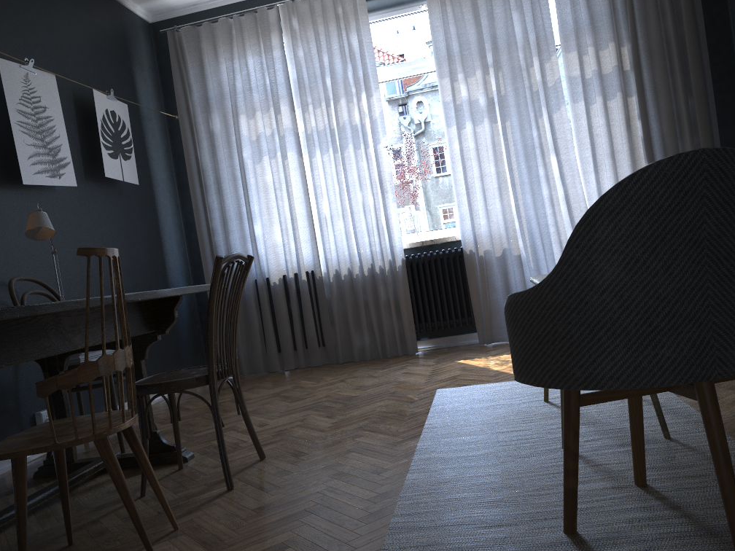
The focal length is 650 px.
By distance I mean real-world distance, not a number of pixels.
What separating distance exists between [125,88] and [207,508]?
12.0 ft

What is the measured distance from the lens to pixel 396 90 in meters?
5.20

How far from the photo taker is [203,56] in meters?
5.11

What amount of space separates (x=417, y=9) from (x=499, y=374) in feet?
10.1

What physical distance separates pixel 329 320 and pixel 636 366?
12.3ft

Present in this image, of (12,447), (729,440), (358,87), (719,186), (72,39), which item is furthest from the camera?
(358,87)

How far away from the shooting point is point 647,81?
4.49m

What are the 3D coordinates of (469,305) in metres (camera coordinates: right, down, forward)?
(0.76, 0.22, 4.79)

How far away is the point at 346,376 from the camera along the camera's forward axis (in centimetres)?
430

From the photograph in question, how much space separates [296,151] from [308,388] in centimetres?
190

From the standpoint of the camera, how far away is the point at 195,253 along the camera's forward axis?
17.5ft

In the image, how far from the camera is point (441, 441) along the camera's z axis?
7.90 feet

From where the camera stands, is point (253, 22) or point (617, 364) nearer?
point (617, 364)

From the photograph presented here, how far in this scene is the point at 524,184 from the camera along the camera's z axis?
466 centimetres

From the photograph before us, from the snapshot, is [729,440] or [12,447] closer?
[12,447]

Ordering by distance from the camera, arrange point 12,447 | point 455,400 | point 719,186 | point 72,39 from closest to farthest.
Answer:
point 719,186, point 12,447, point 455,400, point 72,39

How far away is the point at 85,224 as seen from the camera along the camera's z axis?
4030mm

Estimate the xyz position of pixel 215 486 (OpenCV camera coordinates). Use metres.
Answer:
(-0.54, 0.75, 2.29)

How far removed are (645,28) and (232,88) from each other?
3.02 m

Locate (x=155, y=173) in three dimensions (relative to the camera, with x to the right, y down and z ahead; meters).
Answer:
(-1.64, -0.79, 5.02)

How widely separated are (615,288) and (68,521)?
1.67m

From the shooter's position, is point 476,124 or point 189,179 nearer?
point 476,124

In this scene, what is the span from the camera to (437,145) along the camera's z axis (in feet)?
16.9
